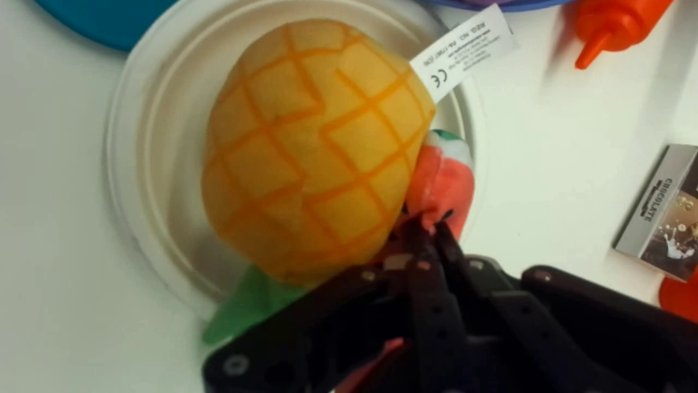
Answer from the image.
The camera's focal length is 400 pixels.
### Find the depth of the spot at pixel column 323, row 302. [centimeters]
10.8 cm

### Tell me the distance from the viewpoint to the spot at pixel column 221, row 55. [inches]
7.1 in

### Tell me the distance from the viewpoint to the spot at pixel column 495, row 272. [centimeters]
12.5 cm

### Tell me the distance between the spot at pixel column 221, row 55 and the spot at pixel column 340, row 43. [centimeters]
7.6 cm

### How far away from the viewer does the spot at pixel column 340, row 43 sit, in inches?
5.1 in

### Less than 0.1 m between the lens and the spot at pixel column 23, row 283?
No

